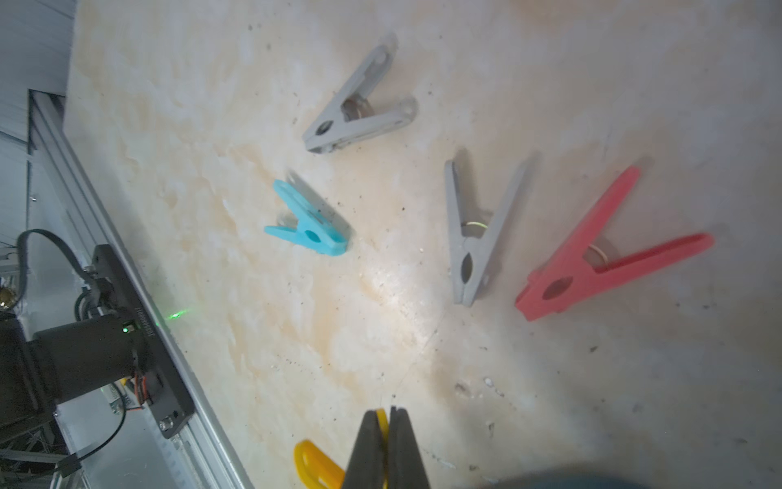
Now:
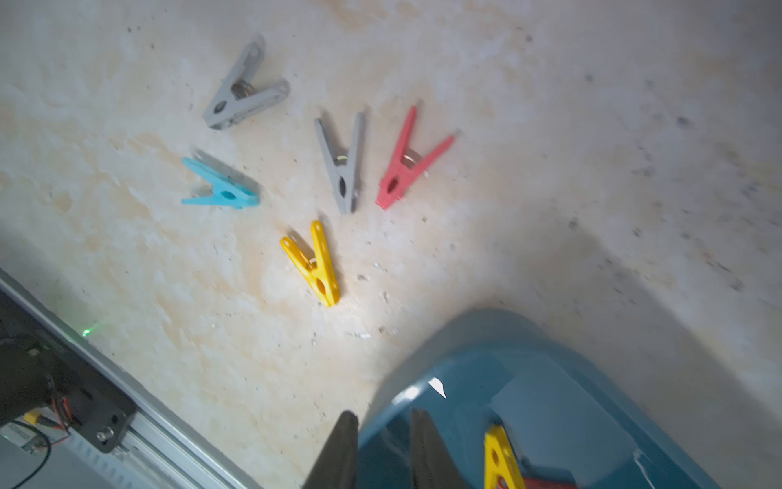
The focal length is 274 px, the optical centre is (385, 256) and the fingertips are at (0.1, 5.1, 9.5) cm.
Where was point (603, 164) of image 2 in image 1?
out of view
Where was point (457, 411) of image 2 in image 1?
out of view
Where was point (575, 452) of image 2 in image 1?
out of view
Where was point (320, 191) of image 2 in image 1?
[429, 257]
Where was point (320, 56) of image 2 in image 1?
[475, 70]
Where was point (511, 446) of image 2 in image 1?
out of view
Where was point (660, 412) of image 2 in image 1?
out of view
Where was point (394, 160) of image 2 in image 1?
[569, 250]
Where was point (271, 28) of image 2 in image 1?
[411, 25]
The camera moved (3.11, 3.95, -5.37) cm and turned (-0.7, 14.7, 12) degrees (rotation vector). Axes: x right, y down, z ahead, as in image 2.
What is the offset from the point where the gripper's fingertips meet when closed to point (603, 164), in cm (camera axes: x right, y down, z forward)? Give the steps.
Same point in image 1: out of view, so can't triangulate
Depth ≈ 15.0 cm
Right of the camera ≈ 12.0 cm
Down from the camera ≈ -4.7 cm
Offset = (right, down, depth) - fingertips = (12.0, -4.7, 15.0) - (0.1, 5.1, 9.5) = (11.9, -9.8, 5.5) cm
If I closed now, would that point be between the fingertips? no
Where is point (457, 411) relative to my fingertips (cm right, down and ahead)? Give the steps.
Same point in image 1: out of view, so can't triangulate
Depth ≈ 19.6 cm
Right of the camera ≈ 5.1 cm
Down from the camera ≈ 10.3 cm
Offset = (right, down, depth) - fingertips = (5.1, 10.3, 19.6) - (0.1, 5.1, 9.5) = (5.0, 5.2, 10.1) cm
If I closed now, would that point be between the fingertips? no
